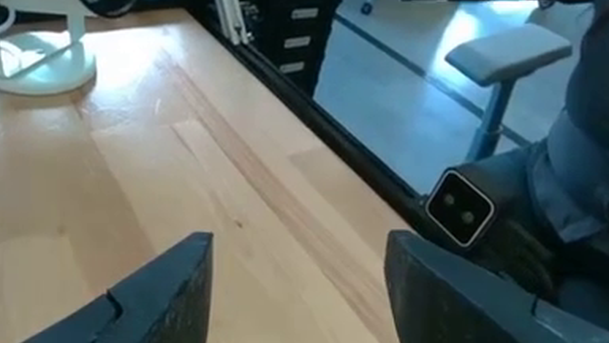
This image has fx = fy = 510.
Question: For this photo, is pixel (x=336, y=71) or pixel (x=73, y=203) closer to the camera? Reply in plain English.
Answer: The nearer one is pixel (x=73, y=203).

Question: How much distance separates the camera from pixel (x=252, y=168), in centimetres? No need to be exact. Reply in plain English.
Answer: The depth is 42 cm.

Question: Which one is closer up, pixel (x=195, y=45) or pixel (x=522, y=332)? Reply in plain English.
Answer: Pixel (x=522, y=332) is nearer.

Question: I want to know how far pixel (x=195, y=45) is from pixel (x=84, y=87). I need it in centimetres. No need to be exact. Reply in plain English.
Answer: Roughly 15 cm.

Question: Looking at this photo, what's the depth of pixel (x=84, y=87), in centimetres? No need to be exact. Reply in plain English.
Answer: I'd estimate 46 cm.

Question: Give me the depth of pixel (x=252, y=285). I need it in centimetres. No need to be exact. Reply in plain English.
Answer: Looks like 33 cm.

